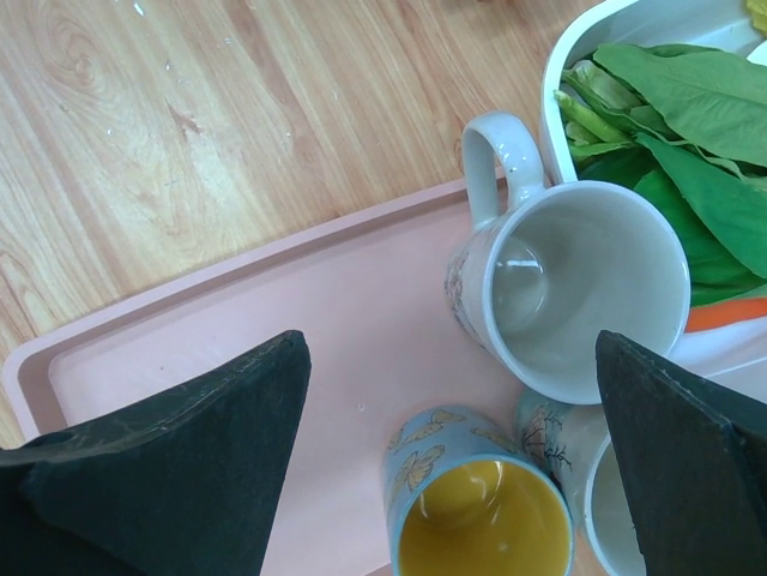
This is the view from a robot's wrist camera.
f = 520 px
(1) Picture this frame reflected across its horizontal center line. On which side of the carrot at <740, 315>, right or left, does the mug at <566, 267> land?
Solution: Left
(2) Is a rightward sweep from the image centre the one that risks meeting the carrot at <740, 315>?
Solution: Yes
